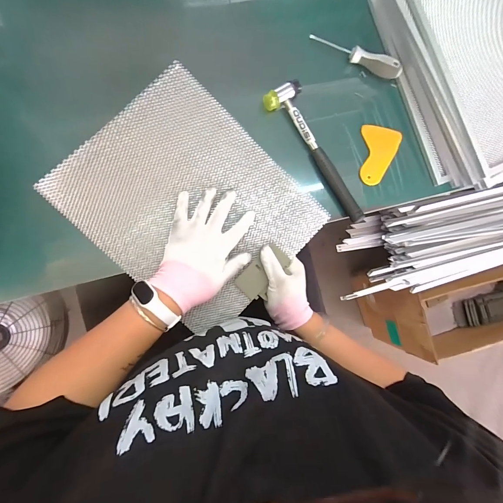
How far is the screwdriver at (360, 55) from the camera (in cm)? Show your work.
Edge pixels: (309, 37), (402, 68)
Real size parallel to the image plane ≈ 16.0 cm
Size in the image = √((402 − 309)² + (68 − 37)²) = 98 px
Focal length ≈ 280 px
Depth = focal length × real size ÷ size in the image = 280 × 16.0 ÷ 98 = 45.7 cm
